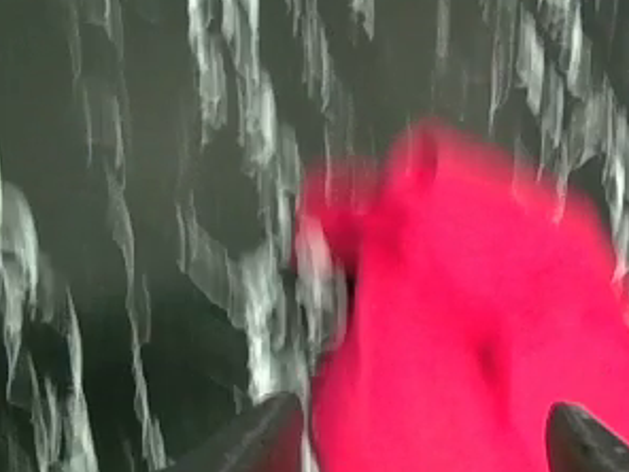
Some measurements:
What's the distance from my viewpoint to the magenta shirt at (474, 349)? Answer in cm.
around 41.1 centimetres
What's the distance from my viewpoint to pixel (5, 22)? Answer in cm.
around 42.7 centimetres
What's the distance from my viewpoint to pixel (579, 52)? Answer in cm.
around 50.4 centimetres
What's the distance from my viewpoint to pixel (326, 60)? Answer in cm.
around 46.1 centimetres
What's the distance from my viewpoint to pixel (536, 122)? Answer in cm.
around 48.3 centimetres
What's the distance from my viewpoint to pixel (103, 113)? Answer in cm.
around 42.4 centimetres
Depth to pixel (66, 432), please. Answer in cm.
around 38.0 centimetres
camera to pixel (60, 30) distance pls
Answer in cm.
around 43.2 centimetres
